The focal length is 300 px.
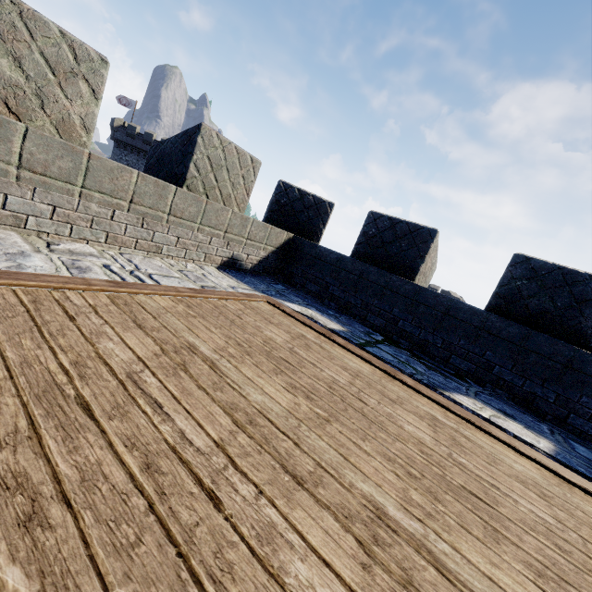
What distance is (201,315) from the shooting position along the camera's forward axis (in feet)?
9.07

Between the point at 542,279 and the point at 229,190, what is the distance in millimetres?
4997

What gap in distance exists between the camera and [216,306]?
10.5 ft

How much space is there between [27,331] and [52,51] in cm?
299

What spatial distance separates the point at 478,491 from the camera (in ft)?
5.86

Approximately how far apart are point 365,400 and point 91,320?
208 centimetres

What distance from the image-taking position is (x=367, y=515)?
1.29 metres

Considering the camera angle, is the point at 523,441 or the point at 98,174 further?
the point at 98,174

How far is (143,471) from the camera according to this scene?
3.59 ft

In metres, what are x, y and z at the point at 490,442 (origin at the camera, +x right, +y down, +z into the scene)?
(1.67, 1.26, 2.54)

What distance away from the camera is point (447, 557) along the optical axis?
1246 millimetres

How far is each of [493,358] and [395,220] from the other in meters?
2.77

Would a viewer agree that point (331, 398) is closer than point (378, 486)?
No

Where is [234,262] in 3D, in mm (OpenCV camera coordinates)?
(-1130, -620, 5438)

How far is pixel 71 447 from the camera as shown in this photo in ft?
3.53

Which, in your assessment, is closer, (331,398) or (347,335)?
(331,398)

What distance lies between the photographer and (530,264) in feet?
14.3

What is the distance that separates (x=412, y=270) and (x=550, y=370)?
236cm

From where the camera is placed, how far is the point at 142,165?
48.2 meters

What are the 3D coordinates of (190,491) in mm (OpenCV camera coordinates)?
(-390, 720, 1089)

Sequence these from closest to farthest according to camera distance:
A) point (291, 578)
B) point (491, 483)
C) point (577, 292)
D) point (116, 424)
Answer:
point (291, 578) → point (116, 424) → point (491, 483) → point (577, 292)

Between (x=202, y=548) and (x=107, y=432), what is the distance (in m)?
0.60

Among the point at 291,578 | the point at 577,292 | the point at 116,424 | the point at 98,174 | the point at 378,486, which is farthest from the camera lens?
the point at 577,292
